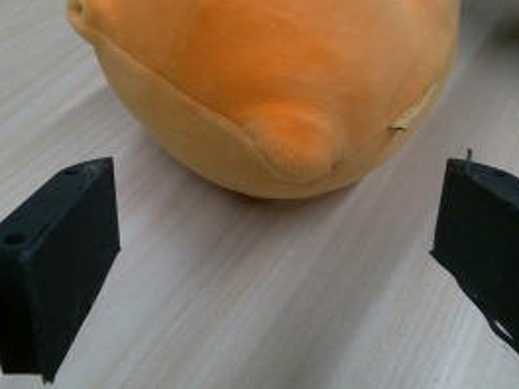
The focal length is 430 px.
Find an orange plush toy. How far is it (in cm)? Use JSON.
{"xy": [266, 52], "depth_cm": 12.6}
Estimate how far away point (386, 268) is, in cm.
17.1
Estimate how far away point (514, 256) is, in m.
0.075
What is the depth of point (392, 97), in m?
0.136
